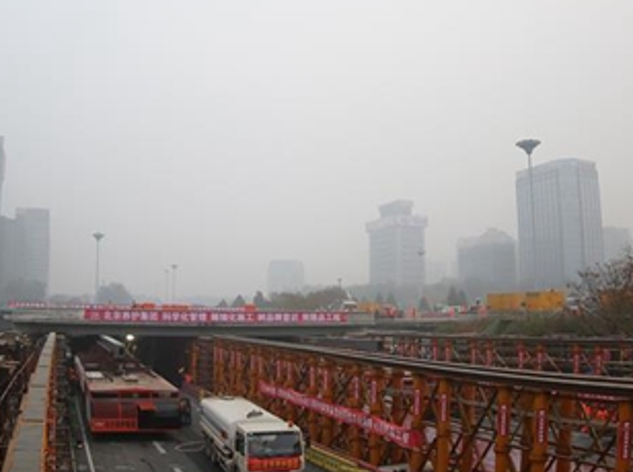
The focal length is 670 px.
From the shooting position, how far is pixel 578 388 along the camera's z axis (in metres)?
16.9

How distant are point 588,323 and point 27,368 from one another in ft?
139

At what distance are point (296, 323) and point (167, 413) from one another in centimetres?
3180

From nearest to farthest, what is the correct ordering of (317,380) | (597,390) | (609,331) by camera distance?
1. (597,390)
2. (317,380)
3. (609,331)

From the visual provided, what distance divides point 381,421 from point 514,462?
5738mm

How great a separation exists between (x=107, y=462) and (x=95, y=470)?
193cm

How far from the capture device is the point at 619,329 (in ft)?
168

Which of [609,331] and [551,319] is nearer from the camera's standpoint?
[609,331]

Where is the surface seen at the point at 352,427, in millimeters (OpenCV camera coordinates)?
(1630, 8361, 28828)

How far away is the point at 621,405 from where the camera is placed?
1610 centimetres

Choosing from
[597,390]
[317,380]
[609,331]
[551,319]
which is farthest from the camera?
[551,319]

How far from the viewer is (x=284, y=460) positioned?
2432cm

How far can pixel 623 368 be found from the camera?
118ft

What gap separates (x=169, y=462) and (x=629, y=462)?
21.5 m

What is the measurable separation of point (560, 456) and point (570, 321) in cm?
4341

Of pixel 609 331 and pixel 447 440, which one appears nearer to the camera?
pixel 447 440

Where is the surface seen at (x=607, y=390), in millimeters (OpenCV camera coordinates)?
(7342, 3939, 15995)

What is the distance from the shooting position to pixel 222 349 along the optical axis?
158 feet

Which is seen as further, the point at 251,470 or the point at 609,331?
the point at 609,331

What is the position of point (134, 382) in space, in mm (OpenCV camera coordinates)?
(-10170, 8460, 39731)

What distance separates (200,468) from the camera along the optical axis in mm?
29896

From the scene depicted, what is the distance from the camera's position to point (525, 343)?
1550 inches

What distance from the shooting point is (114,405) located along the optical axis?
36434 millimetres
